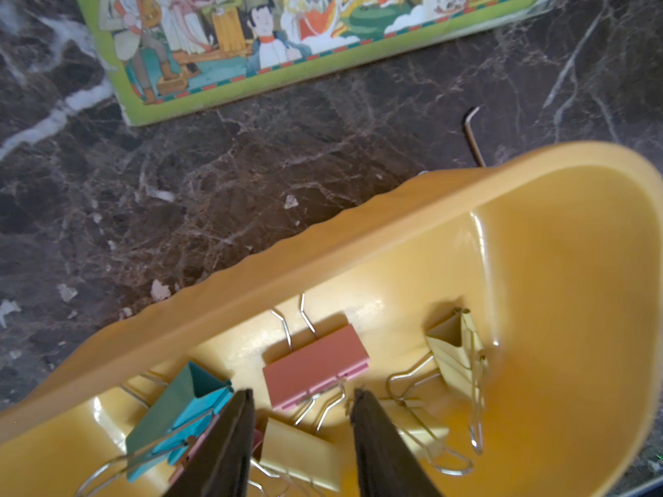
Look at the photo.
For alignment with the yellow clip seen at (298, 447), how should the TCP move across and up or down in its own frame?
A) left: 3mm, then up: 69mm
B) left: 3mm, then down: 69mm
B) left: 3mm, then down: 69mm

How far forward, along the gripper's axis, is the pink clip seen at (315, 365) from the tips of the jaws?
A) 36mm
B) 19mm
A) 36mm

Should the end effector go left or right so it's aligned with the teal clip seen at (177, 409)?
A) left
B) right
A) left

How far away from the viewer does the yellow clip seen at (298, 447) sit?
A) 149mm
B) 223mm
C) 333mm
A) 149mm

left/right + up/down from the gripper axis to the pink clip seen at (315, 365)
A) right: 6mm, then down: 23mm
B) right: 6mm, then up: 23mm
A) right: 6mm, then down: 23mm

